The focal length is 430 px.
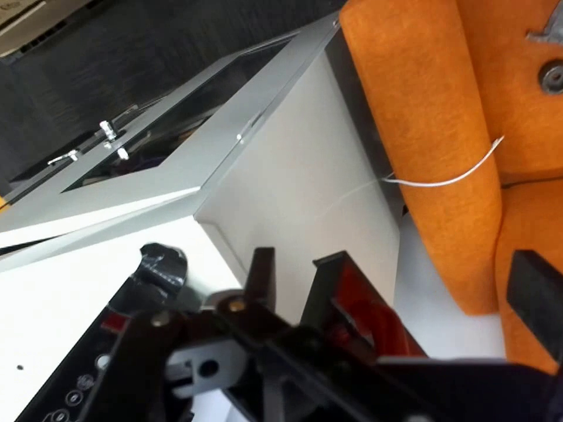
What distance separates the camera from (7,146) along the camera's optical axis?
1.788 m

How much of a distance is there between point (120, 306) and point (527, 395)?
35.5cm

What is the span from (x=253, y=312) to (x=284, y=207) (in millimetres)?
419

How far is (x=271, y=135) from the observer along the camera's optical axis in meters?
0.546

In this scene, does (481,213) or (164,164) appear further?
(481,213)

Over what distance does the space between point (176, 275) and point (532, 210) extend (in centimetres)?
71.2

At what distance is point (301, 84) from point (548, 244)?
0.521 meters

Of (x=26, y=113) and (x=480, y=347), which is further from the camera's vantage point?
(x=26, y=113)

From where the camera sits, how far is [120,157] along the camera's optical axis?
2.300 ft

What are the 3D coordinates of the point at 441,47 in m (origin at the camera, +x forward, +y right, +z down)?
(0.628, 0.239, -0.245)

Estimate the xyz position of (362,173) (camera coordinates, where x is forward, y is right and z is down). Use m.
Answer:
(0.849, 0.162, -0.076)

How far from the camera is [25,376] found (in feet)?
2.126

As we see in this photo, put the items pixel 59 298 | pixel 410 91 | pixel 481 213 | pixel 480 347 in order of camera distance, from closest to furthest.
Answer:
1. pixel 59 298
2. pixel 410 91
3. pixel 481 213
4. pixel 480 347

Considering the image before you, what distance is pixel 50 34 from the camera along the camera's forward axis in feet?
4.485

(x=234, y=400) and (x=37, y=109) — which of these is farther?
(x=37, y=109)

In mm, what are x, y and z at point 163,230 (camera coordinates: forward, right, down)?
(400, -107, 17)

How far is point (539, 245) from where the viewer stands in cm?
75.0

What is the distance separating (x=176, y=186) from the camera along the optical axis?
464 mm

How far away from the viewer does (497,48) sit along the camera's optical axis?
29.19 inches

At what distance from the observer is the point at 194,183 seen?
0.452 m

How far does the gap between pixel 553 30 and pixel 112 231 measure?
0.746 m

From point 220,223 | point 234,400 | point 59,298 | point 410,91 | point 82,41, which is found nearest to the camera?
point 234,400

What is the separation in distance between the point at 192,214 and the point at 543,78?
69.7 centimetres
